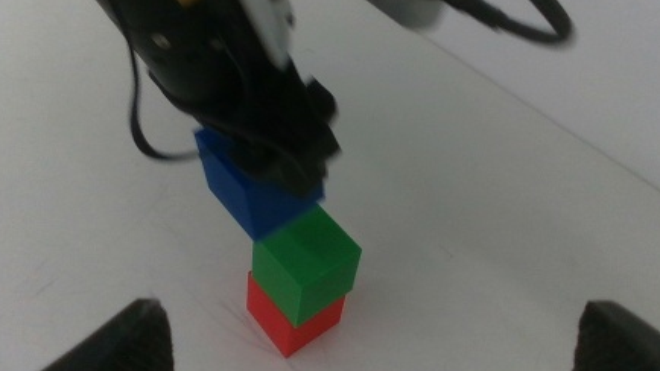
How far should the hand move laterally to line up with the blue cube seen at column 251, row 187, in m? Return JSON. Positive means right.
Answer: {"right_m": -0.049}
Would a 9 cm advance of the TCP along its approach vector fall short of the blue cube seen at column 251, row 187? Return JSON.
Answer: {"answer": true}
